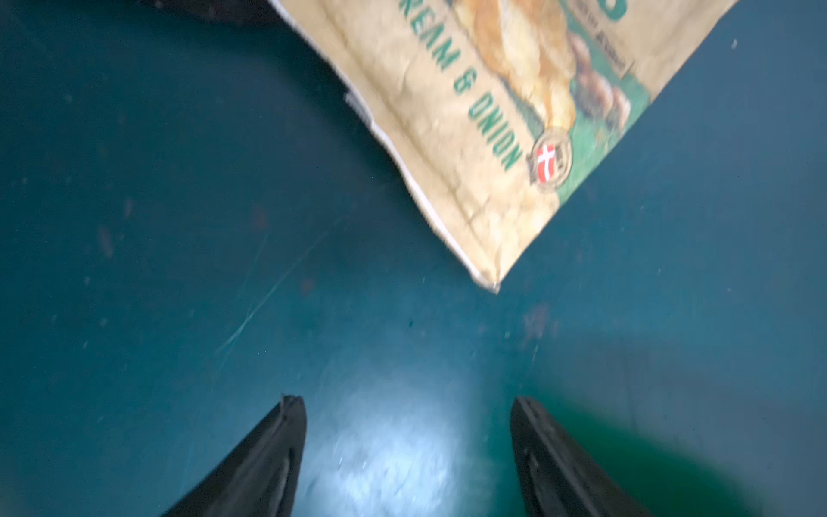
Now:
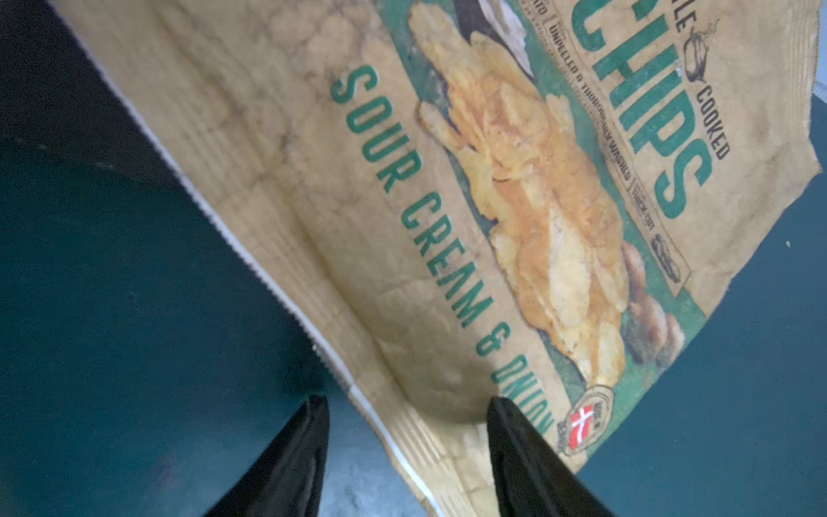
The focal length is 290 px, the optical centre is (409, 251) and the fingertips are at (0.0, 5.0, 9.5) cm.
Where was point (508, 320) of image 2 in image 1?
[474, 66]
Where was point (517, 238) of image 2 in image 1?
[473, 9]
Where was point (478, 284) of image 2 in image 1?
[448, 39]
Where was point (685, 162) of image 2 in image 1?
out of view
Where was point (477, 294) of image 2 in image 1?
[448, 46]
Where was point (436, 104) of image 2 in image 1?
out of view
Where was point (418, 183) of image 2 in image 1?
out of view
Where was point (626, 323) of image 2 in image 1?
[575, 88]
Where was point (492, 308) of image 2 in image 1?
[461, 57]
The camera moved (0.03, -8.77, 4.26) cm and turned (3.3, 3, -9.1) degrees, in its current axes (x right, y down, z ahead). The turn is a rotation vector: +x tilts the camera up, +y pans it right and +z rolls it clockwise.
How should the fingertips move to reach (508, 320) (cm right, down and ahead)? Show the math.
Same point in image 1: (474, 66)
Lens distortion: small, but non-square pixels can throw off triangulation
Estimated depth: about 9.2 cm
Right of the camera = (x - centre x) * depth / focal length = (508 - 409) * 9.2 / 290 = 3.1 cm
Down from the camera = (y - centre y) * depth / focal length = (320 - 251) * 9.2 / 290 = 2.2 cm
Offset = (right, down, depth) - fingertips = (3.1, 2.2, 9.2) - (0.0, 5.0, 9.5) = (3.1, -2.8, -0.3) cm
If I closed now, would that point be between the fingertips? no
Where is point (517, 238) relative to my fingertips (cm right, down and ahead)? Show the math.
Same point in image 1: (473, 9)
Lens distortion: small, but non-square pixels can throw off triangulation
Estimated depth: about 9.2 cm
Right of the camera = (x - centre x) * depth / focal length = (517 - 409) * 9.2 / 290 = 3.4 cm
Down from the camera = (y - centre y) * depth / focal length = (238 - 251) * 9.2 / 290 = -0.4 cm
Offset = (right, down, depth) - fingertips = (3.4, -0.4, 9.2) - (0.0, 5.0, 9.5) = (3.4, -5.4, -0.3) cm
If I closed now, would that point be between the fingertips? no
